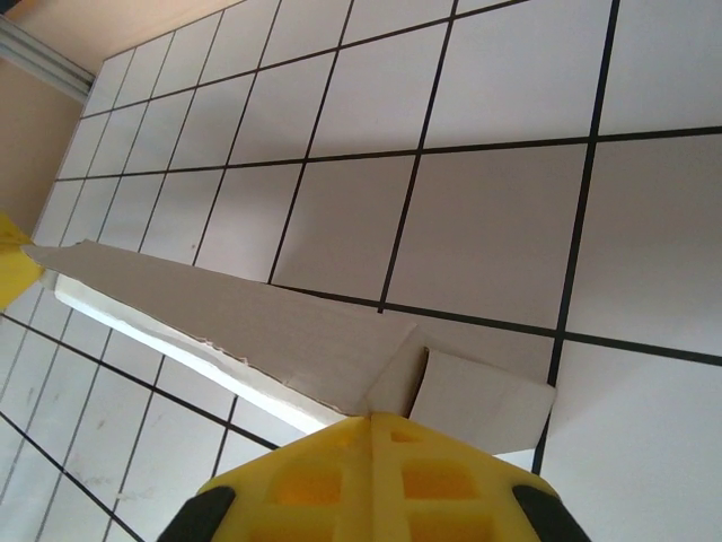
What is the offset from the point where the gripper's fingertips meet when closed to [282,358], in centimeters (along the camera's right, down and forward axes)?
(-2.3, -1.2, 2.6)

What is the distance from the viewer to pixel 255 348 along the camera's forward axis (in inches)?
4.99

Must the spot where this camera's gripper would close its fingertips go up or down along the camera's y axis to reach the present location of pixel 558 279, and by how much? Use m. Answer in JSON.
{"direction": "up", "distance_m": 0.033}

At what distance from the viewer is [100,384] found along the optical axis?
0.413 m

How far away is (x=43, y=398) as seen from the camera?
1.541 feet

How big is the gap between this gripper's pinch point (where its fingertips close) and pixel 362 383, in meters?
0.013

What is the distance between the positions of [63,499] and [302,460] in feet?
1.453

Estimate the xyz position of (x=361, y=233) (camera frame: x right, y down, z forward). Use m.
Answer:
(0.001, -0.027, 0.289)

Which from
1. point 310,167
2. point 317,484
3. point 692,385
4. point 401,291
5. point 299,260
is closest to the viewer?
point 317,484

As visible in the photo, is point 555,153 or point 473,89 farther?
point 473,89

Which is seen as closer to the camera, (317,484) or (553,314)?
(317,484)

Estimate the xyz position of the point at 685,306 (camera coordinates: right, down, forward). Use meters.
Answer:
(0.133, 0.013, 0.181)

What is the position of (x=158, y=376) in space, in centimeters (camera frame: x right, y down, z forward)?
(-16.8, 8.3, 36.7)

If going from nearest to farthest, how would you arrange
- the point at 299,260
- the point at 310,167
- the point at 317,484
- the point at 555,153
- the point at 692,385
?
the point at 317,484, the point at 692,385, the point at 555,153, the point at 299,260, the point at 310,167

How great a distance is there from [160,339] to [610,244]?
0.195 metres

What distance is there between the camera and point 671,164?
0.651ft

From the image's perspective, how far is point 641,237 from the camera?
19.7 cm

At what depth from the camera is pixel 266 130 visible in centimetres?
38.1

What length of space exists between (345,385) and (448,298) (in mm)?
147

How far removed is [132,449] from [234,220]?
203 millimetres

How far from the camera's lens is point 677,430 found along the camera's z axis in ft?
0.560

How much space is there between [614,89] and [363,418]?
222mm

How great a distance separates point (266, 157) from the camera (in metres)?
0.370

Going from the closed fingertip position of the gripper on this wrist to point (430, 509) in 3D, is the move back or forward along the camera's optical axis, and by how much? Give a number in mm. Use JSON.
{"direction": "back", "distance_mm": 35}

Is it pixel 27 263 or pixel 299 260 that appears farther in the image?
pixel 299 260

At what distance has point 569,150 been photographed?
227 mm

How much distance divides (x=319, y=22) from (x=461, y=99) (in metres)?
0.183
